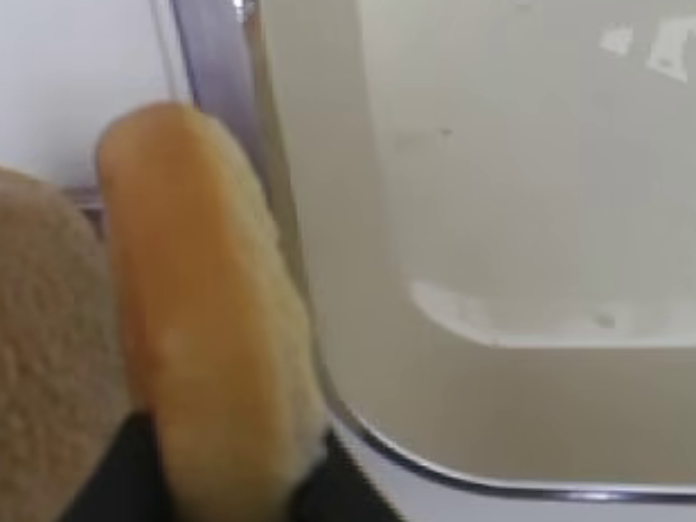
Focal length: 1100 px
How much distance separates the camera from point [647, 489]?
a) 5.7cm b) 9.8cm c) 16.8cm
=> c
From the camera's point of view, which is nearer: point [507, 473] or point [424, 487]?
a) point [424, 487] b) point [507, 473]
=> b
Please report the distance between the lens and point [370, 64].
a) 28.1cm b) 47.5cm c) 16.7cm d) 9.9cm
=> c
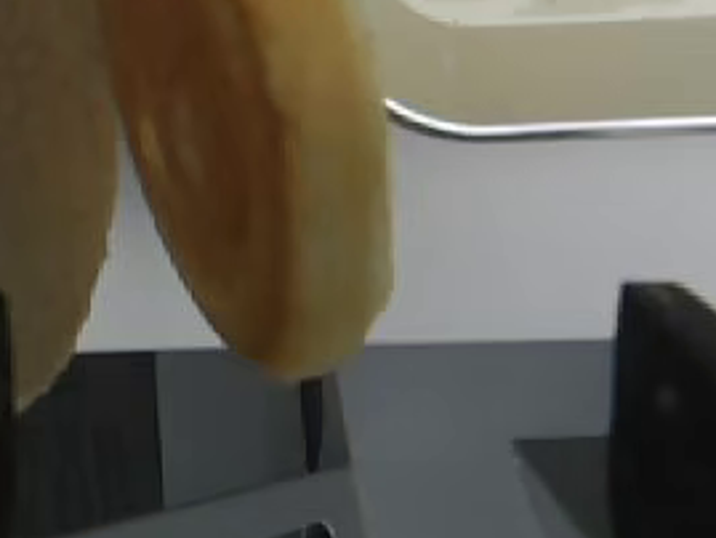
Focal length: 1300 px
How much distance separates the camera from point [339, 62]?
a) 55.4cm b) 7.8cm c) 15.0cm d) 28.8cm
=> c
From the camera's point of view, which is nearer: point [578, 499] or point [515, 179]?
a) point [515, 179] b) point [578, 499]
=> a
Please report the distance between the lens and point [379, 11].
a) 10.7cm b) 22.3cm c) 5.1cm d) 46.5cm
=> b
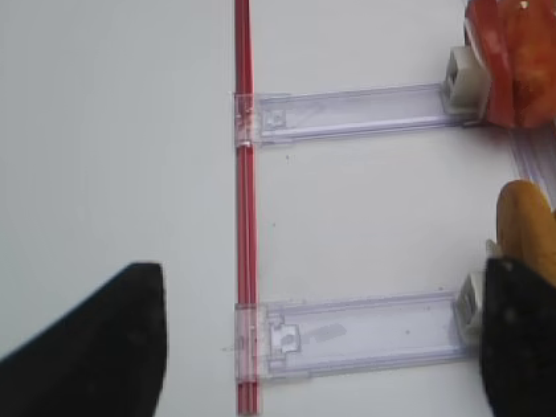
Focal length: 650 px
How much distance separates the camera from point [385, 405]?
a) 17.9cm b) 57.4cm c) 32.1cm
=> c
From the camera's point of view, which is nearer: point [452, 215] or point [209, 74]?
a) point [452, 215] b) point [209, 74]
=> a
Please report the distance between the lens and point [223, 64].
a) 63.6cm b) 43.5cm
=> b
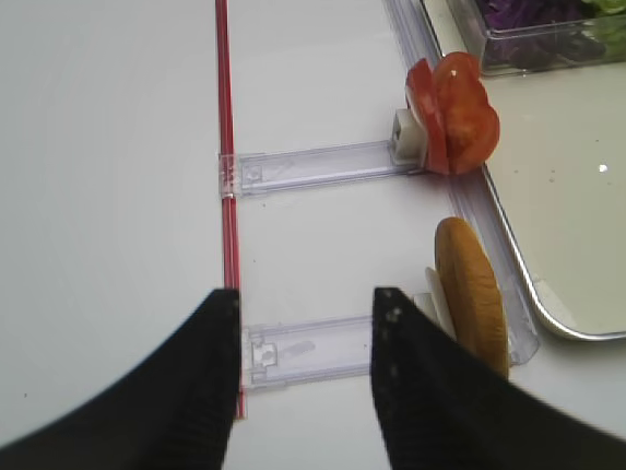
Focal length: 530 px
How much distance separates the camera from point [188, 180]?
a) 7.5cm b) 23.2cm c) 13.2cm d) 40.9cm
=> d
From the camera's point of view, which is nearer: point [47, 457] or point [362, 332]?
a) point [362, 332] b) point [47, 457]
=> b
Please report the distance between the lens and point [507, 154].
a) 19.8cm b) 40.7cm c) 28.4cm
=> b
